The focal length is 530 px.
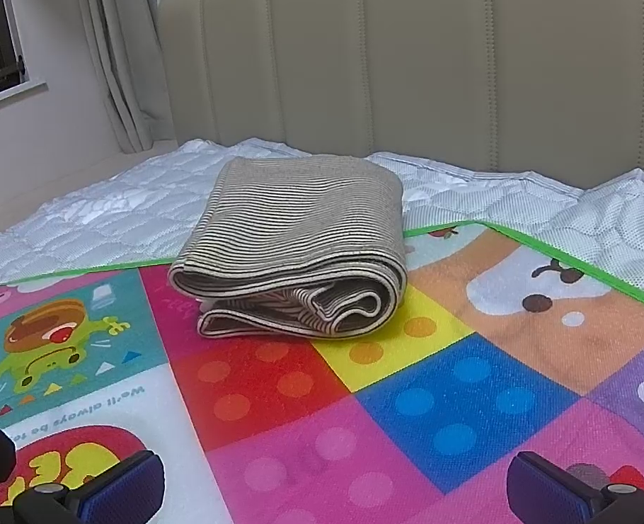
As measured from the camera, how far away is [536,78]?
1.704 feet

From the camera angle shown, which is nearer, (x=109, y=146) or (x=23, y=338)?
(x=23, y=338)

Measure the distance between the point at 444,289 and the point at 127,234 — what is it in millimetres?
405

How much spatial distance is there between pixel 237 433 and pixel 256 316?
93mm

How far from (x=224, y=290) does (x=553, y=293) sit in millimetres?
229

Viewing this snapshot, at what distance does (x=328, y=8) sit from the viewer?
0.68 m

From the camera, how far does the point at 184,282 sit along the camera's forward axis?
1.186 ft

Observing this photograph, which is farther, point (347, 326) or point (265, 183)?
point (265, 183)

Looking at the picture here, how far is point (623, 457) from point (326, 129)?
0.64m

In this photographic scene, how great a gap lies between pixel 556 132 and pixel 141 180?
0.63 m

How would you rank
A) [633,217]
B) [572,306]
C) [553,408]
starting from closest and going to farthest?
[553,408] → [572,306] → [633,217]

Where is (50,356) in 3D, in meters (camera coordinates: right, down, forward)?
(-0.227, 0.073, 0.396)

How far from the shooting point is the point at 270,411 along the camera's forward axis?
303 millimetres

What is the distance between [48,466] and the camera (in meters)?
0.27

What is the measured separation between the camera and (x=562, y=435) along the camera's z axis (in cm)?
23.5

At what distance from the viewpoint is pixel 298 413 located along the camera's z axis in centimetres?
29.8

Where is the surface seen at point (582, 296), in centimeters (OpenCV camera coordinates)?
(18.1, 2.0, 33.8)

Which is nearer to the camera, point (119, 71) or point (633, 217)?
point (633, 217)

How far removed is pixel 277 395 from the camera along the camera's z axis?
1.030 ft

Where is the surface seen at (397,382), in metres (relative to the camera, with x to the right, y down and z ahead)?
(0.045, 0.071, 0.308)

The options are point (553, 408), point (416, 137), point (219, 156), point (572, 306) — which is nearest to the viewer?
point (553, 408)

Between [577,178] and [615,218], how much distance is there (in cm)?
11.6

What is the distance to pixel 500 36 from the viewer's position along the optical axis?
1.742 ft
